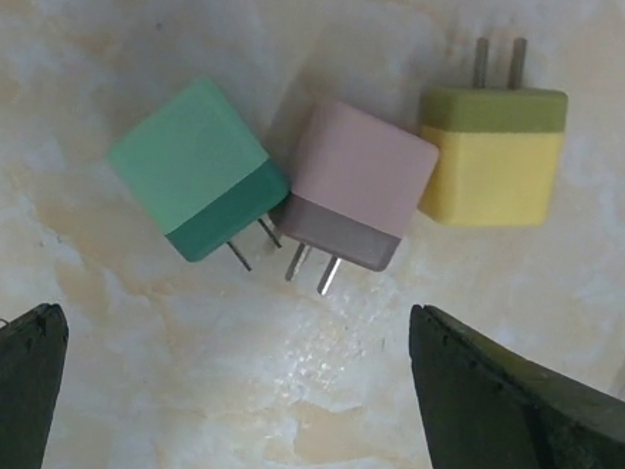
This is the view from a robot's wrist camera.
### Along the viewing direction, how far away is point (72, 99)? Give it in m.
roughly 0.197 m

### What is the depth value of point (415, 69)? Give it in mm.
roughly 221 mm

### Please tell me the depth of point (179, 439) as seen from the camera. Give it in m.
roughly 0.238 m

